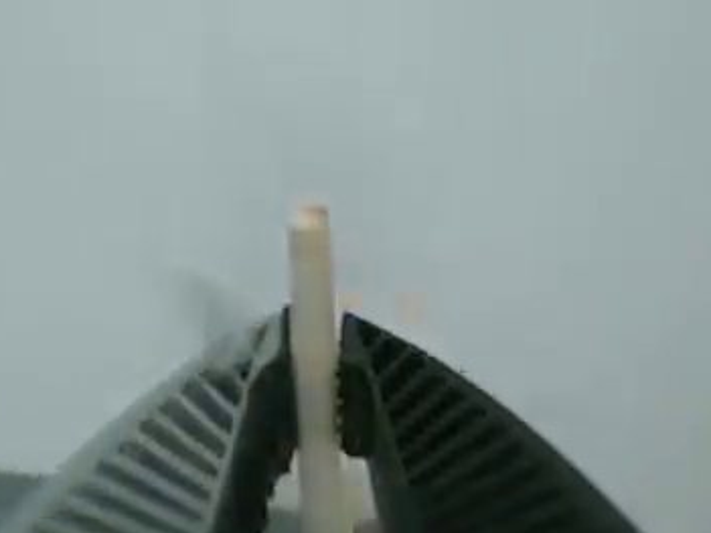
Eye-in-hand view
Query: Guess how far the surface at (393, 90) is from the lens.
A) 19 cm
B) 36 cm
Result: B)
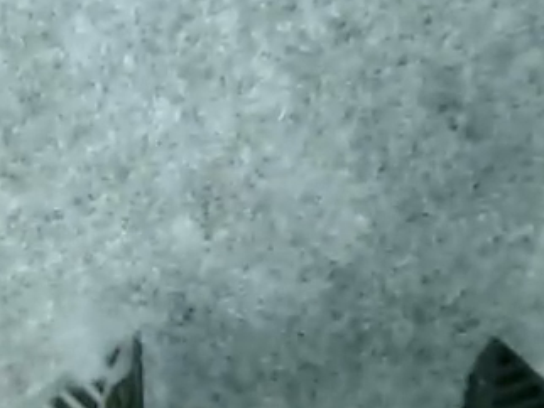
Query: Guess how far the surface at (41, 316) is from the lens.
A) 7 cm
B) 10 cm
C) 5 cm
D) 14 cm
Result: D)
